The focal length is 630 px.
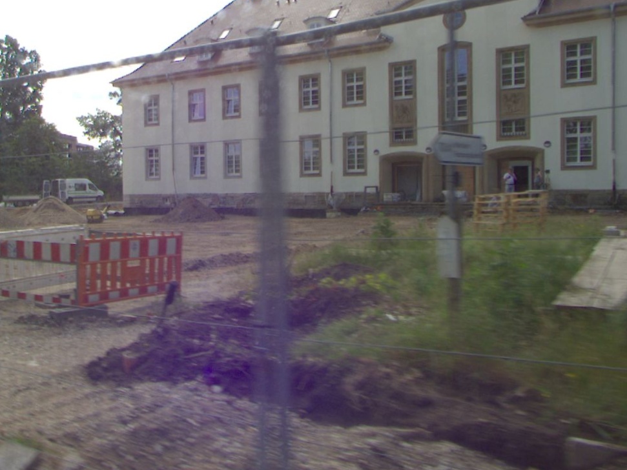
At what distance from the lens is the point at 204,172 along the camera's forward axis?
4419 cm

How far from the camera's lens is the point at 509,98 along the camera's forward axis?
116ft

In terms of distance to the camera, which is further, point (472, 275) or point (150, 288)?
point (150, 288)

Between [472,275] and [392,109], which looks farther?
[392,109]

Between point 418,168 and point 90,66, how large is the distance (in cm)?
3874

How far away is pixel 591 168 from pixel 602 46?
18.7 feet

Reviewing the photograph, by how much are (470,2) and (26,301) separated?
30.4 ft

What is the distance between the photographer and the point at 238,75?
140 ft

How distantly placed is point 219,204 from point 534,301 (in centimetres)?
3969

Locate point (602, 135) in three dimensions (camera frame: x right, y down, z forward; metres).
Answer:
(13.74, -4.74, 33.68)

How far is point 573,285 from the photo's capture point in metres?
6.31

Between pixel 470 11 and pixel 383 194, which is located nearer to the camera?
pixel 470 11

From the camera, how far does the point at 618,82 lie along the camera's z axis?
33.2 metres

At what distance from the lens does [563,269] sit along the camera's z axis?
21.7 ft

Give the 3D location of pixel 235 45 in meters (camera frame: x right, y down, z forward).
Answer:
(-0.26, -0.60, 2.06)

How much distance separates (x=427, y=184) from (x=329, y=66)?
9277 mm

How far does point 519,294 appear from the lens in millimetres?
5972

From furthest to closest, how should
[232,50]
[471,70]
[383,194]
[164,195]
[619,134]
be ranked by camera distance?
1. [164,195]
2. [383,194]
3. [471,70]
4. [619,134]
5. [232,50]

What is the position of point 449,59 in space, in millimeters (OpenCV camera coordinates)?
(7316, -9425, 36654)

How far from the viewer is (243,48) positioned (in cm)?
203

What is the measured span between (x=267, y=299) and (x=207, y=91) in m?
38.5

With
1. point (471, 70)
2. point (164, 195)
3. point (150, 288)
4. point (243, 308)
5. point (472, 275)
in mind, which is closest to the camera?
point (472, 275)

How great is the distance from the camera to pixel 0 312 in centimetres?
869
